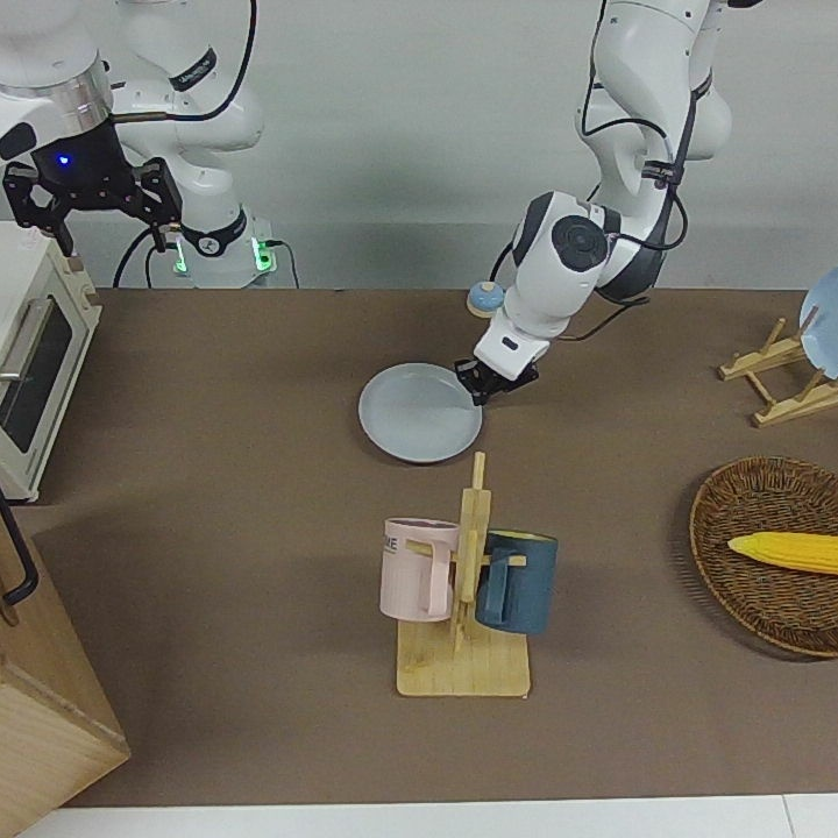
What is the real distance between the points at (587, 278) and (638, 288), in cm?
12.8
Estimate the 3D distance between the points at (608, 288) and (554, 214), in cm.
12.6
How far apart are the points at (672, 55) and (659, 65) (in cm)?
1.8
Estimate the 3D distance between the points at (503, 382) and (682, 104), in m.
0.415
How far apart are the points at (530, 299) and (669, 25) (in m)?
0.335
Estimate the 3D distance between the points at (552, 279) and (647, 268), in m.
0.149
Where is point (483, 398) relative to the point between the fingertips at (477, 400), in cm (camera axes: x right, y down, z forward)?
0.7, -0.3, -2.6
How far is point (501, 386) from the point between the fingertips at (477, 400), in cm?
7.2
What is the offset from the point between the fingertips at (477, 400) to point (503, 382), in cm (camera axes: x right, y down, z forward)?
3.2, -2.5, -7.1
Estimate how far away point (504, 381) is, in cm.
102.1
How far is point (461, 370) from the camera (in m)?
1.000
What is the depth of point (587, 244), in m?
0.794
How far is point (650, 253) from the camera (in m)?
0.870
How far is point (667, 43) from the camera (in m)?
0.799
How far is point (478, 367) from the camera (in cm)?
98.8
